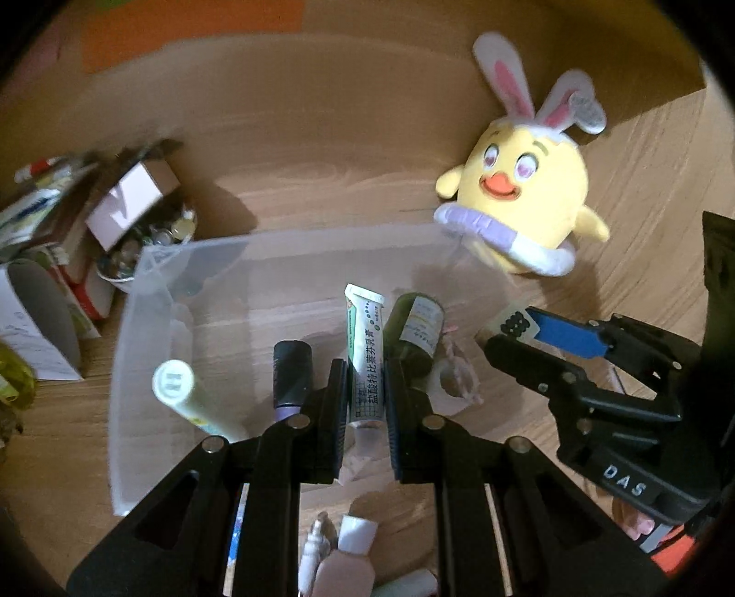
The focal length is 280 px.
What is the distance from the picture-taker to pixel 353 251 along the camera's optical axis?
0.211m

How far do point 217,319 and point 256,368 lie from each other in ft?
0.187

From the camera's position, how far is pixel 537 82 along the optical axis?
0.232m

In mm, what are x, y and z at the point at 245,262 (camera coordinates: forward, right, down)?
(183, -85, -24)

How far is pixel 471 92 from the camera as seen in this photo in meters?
0.247

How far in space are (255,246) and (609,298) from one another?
378 millimetres

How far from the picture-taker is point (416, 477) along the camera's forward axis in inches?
2.48

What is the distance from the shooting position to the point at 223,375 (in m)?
0.182

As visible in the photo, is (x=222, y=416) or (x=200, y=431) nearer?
(x=222, y=416)

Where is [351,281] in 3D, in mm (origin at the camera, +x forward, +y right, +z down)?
(236, -13, -13)

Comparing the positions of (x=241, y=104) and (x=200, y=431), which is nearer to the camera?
(x=200, y=431)

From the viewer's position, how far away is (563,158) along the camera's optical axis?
0.204 metres

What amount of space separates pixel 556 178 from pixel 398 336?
215mm

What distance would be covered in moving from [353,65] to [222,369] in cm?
28.4

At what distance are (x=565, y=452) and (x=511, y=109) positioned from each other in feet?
1.100

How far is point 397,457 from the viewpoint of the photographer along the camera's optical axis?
67 millimetres

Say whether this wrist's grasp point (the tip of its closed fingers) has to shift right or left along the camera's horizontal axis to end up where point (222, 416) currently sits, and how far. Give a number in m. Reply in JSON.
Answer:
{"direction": "left", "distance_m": 0.066}

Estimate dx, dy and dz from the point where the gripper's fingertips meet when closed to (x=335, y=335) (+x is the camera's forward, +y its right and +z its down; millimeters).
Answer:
(92, -25, -5)

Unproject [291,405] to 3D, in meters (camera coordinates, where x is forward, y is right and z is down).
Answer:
(0.154, -0.044, 0.064)

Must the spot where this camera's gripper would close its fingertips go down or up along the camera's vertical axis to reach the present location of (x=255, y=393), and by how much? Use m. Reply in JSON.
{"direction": "down", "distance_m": 0.033}

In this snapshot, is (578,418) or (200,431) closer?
(578,418)

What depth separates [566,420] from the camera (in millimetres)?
80

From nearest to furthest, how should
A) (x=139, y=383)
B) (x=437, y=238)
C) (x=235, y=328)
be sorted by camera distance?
(x=139, y=383), (x=235, y=328), (x=437, y=238)

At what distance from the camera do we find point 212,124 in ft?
0.628

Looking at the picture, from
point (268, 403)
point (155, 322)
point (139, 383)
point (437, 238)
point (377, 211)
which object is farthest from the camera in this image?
point (377, 211)

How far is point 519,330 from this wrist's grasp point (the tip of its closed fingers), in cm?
8.6

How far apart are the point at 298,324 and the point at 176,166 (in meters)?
0.196
